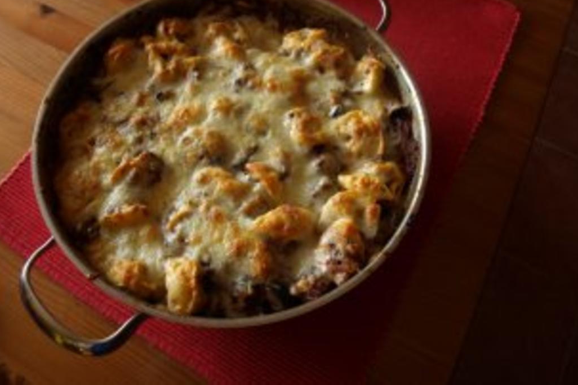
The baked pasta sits 759 mm from the camera.
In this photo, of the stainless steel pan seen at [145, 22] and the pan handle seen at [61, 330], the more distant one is the stainless steel pan.
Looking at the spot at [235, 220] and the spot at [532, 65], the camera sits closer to the spot at [235, 220].
